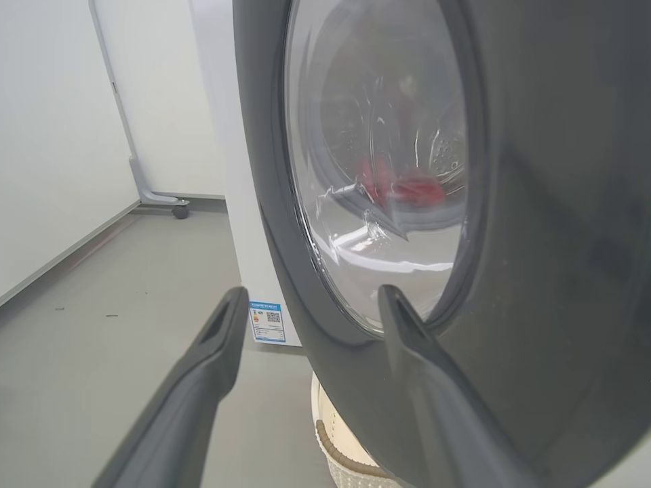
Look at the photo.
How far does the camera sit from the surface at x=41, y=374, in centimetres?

Around 48.7cm.

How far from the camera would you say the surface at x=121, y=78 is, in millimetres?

Around 1005mm.

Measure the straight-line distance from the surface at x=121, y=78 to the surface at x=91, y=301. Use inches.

Around 29.7in.

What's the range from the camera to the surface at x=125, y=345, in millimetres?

Around 566mm.

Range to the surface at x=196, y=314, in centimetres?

Around 66.3cm.

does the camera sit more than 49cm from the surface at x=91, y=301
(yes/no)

Yes.

